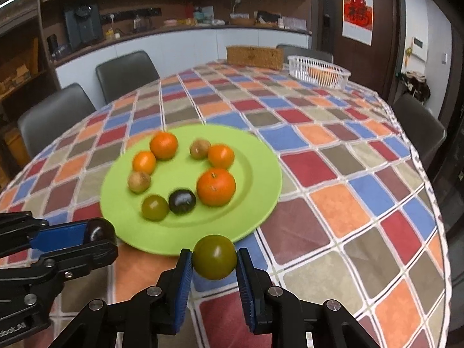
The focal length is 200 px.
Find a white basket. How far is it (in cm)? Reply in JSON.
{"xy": [322, 73], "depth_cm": 50.5}
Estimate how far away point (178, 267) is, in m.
0.099
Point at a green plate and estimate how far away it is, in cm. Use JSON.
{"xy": [256, 169], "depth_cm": 23.0}
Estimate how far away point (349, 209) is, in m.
0.198
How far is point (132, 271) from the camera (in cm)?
16.8
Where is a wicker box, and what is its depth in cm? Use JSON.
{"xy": [265, 57], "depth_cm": 66.5}
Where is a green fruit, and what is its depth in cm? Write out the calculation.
Pixel: (213, 259)
Opposite edges: (214, 234), (214, 280)
Span in pixels = 280 − 234 = 46 px
Actual span ≈ 2.8 cm
Depth = focal length × actual span ÷ span in pixels = 200 × 2.8 ÷ 46 = 12.2 cm
